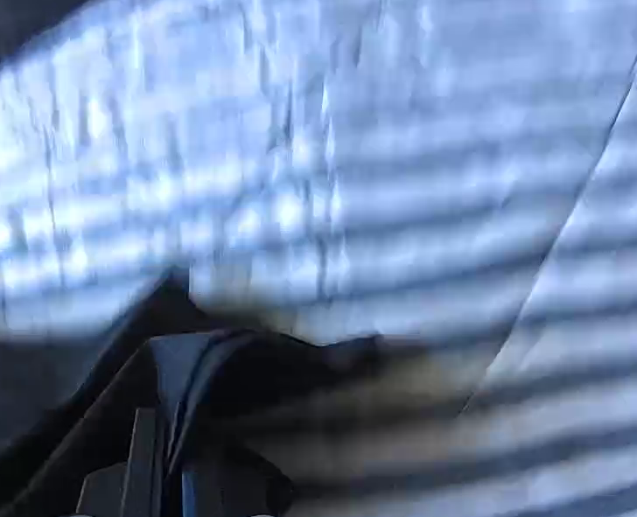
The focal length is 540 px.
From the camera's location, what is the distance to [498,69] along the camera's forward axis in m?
0.204

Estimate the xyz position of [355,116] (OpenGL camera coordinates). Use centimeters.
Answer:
(1.6, 5.4, -20.7)

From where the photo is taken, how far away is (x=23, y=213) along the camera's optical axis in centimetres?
22.2

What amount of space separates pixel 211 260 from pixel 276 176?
0.132 ft

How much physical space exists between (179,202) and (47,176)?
72 mm

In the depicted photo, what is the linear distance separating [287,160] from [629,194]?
13.2 centimetres

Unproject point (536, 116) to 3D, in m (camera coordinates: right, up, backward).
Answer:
(0.087, 0.054, -0.196)

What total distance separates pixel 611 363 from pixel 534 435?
0.036 m

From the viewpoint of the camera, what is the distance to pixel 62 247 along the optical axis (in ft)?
0.700

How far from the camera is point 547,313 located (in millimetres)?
174

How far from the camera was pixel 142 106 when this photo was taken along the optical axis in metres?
0.226

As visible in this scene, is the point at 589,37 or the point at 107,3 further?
the point at 107,3

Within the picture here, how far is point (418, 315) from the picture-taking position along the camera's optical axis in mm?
182

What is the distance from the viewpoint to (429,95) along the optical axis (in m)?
0.205

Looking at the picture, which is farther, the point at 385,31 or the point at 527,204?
the point at 385,31

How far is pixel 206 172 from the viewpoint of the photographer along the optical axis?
210 mm

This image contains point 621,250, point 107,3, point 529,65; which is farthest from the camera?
point 107,3

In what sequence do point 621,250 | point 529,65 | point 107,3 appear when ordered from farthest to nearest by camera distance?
point 107,3 → point 529,65 → point 621,250

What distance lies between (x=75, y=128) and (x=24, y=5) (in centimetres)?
11.2

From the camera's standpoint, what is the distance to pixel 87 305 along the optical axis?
0.668ft

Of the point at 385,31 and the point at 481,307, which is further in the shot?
the point at 385,31

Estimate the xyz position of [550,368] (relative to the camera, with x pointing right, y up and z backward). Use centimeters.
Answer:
(7.9, -3.4, -16.9)

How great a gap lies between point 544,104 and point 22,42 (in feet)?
0.866
